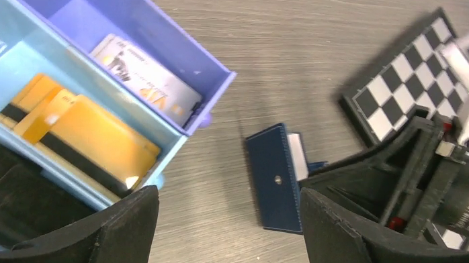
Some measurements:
Question: A puck slides from the lilac tray @ (x=85, y=17) horizontally toward the right border of the image. Will it go over the image's central vertical line?
Answer: yes

Question: Which side border of the image, left or right, has more space between it and the lilac tray @ (x=85, y=17)?
Answer: right

